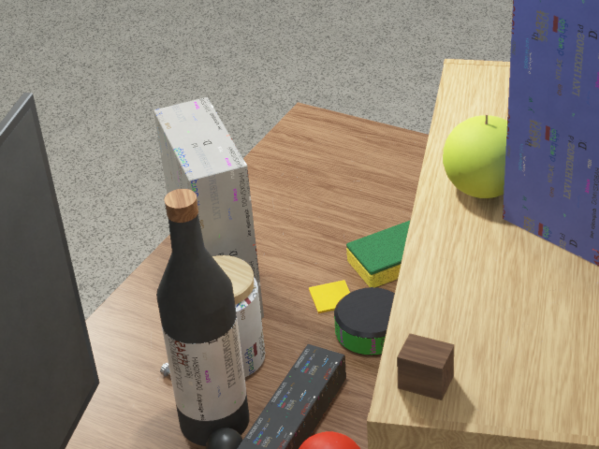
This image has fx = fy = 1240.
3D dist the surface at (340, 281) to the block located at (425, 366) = 0.61 metres
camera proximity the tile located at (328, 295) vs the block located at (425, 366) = The block
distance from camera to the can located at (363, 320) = 1.40 metres
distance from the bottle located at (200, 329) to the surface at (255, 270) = 0.22 metres
